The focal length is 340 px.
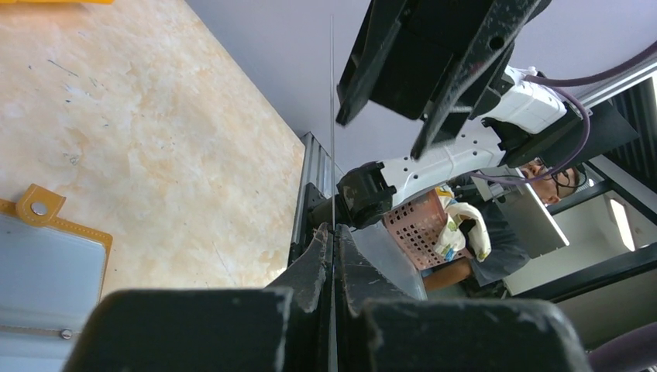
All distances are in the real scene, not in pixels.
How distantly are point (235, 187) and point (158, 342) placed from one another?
1.447 feet

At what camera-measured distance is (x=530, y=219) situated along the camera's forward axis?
1.013m

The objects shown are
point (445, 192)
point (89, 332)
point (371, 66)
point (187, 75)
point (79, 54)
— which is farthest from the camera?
point (445, 192)

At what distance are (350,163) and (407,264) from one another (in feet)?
1.208

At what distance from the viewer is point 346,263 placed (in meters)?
0.097

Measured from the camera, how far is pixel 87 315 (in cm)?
22.0

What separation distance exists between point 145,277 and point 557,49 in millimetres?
834

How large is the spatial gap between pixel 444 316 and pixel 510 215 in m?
1.219

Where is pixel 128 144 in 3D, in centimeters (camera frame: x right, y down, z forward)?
(-20.5, -4.1, 33.1)

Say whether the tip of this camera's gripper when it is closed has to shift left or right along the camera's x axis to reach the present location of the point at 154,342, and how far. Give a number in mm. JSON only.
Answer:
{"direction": "left", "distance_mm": 17}

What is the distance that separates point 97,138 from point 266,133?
0.337 meters

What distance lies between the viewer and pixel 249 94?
0.645m

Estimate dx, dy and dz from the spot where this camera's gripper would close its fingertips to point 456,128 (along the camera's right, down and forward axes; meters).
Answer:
(0.080, -0.057, 0.068)

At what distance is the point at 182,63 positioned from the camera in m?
0.494

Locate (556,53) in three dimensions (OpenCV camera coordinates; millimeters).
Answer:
(470, -279, 698)

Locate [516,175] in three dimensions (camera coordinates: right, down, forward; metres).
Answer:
(0.558, -0.032, 1.018)

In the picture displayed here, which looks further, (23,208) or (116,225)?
(116,225)

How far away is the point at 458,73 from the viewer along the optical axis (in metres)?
0.173

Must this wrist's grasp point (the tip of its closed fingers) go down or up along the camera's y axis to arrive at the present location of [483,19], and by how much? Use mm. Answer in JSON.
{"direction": "up", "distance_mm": 118}

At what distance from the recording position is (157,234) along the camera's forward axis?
0.310 metres

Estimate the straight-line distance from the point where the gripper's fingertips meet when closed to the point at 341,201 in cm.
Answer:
41.7

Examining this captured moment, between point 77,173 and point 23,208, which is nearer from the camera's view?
point 23,208

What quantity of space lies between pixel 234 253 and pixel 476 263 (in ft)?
3.968

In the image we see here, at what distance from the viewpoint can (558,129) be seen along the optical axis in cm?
46.8

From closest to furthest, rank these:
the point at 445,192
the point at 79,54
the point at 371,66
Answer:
the point at 371,66 < the point at 79,54 < the point at 445,192

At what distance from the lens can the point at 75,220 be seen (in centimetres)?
25.2

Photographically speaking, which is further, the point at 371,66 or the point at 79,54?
the point at 79,54
